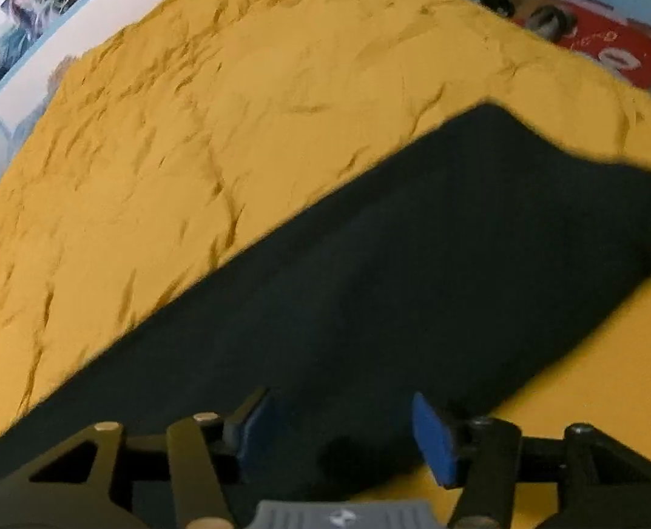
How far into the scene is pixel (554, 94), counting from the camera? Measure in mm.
~292 millimetres
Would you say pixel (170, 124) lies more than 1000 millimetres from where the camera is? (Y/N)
N
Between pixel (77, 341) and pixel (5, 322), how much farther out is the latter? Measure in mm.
~209 millimetres
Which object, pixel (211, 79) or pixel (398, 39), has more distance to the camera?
pixel (211, 79)
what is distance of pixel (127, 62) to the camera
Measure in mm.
~1233 millimetres
